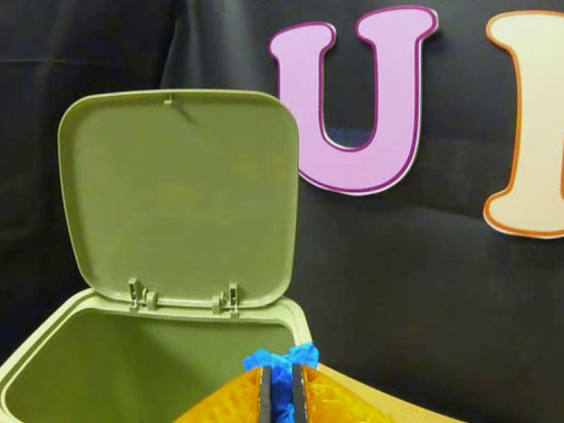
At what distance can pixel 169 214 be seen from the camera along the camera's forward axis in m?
0.26

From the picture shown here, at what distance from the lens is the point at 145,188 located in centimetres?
24.8

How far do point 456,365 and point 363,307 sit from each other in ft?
0.59

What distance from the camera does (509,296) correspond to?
0.38 metres

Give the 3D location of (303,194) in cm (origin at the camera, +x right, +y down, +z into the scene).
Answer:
(3.5, -3.2, 59.9)

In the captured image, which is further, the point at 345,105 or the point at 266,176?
the point at 345,105

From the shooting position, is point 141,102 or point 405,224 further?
point 405,224

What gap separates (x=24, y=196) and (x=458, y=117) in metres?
0.87

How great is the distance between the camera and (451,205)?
42.4 centimetres

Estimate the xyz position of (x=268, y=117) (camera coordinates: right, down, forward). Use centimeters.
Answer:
(-0.9, -7.2, 23.9)

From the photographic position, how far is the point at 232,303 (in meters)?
0.28

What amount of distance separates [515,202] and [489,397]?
31.6 centimetres

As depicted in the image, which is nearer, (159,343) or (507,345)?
(159,343)

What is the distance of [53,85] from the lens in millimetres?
625

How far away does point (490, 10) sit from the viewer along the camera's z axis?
0.34m

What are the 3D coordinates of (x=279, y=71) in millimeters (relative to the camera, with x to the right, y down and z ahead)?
(-3, -266, 575)

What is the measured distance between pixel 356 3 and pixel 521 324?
1.834 feet

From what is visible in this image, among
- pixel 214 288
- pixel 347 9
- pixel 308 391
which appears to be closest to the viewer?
pixel 308 391

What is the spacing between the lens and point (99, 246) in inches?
10.31

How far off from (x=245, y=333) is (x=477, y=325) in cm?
32.0

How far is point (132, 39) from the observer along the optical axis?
706 millimetres

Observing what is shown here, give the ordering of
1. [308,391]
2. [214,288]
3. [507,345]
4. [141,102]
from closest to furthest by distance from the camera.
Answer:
1. [308,391]
2. [141,102]
3. [214,288]
4. [507,345]

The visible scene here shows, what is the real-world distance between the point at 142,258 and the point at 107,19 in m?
0.70
